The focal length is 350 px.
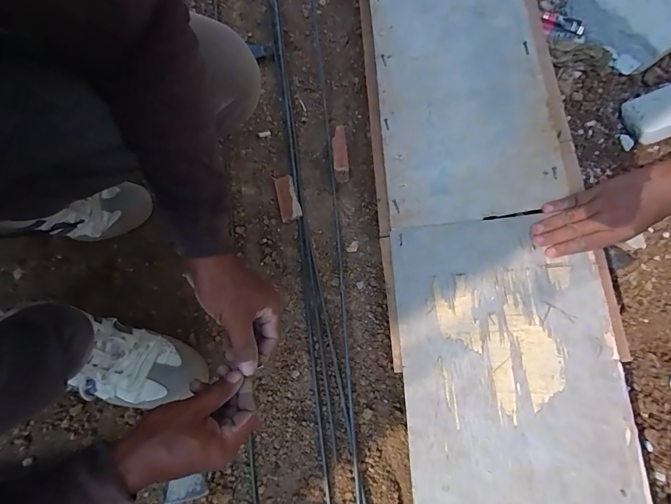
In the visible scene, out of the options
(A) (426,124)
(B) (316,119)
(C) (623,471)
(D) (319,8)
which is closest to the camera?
(C) (623,471)

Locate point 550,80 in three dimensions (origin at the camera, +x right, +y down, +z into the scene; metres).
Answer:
(0.314, -0.250, 0.509)

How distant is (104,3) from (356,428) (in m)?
0.553

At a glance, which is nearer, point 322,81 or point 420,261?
point 420,261

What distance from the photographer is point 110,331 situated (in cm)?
47.7

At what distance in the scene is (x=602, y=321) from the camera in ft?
1.380

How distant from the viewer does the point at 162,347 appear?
0.500 meters

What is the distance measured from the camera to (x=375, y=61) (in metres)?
0.601

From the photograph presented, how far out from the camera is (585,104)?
66.1cm

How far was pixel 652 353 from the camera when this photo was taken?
552 millimetres

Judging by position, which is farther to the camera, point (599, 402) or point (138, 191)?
point (138, 191)

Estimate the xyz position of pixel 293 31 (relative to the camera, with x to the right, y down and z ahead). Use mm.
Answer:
(-89, -460, 729)

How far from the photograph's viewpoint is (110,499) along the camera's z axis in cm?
28.1

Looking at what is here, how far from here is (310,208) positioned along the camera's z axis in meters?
0.610

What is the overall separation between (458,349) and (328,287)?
0.221 meters

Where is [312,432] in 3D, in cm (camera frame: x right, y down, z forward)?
(-3.4, 27.0, 52.1)

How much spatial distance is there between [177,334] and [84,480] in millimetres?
277

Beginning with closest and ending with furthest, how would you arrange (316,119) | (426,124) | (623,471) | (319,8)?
(623,471)
(426,124)
(316,119)
(319,8)

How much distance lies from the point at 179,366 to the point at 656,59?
3.151ft

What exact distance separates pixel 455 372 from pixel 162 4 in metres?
0.495

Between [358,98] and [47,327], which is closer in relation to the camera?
[47,327]

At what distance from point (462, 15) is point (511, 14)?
0.073m

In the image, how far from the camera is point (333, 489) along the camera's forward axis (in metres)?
0.501
